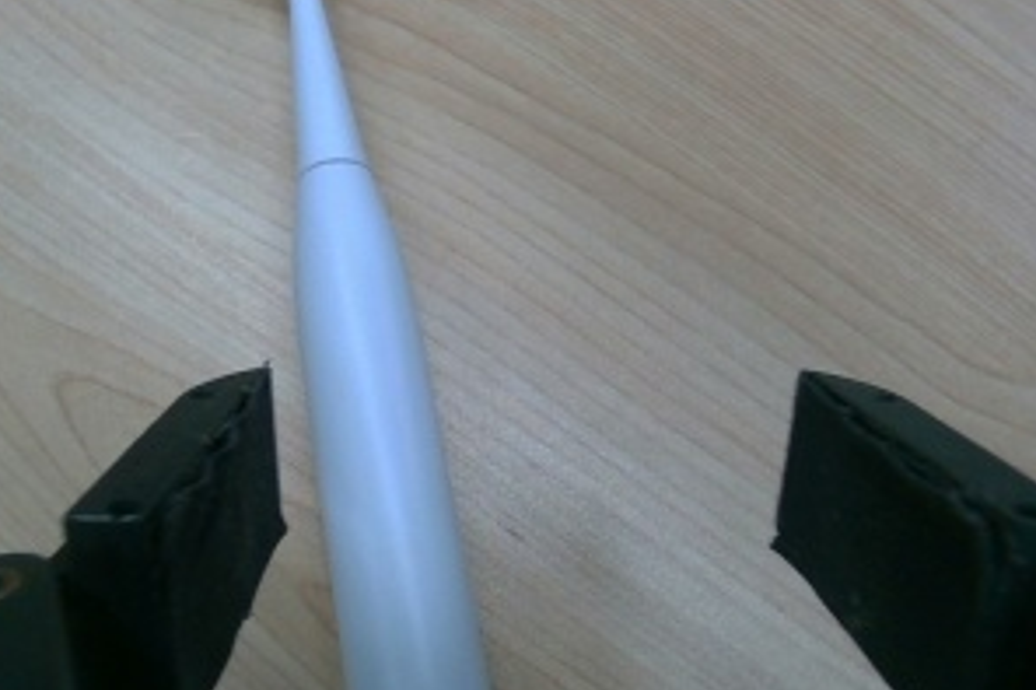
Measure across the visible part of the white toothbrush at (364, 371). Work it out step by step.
True size ≈ 2.2 cm
Edges: (311, 380), (425, 361)
Size in pixels = √((425 - 311)² + (380 - 361)²) = 116 px
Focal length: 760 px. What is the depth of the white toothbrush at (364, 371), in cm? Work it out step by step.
Distance = focal length × true size / size in pixels = 760 × 2.2 / 116 = 14.4 cm
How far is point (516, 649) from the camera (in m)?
0.152
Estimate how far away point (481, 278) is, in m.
0.174
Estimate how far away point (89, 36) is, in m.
0.186
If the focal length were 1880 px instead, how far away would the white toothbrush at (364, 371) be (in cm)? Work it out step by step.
Distance = focal length × true size / size in pixels = 1880 × 2.2 / 116 = 35.7 cm
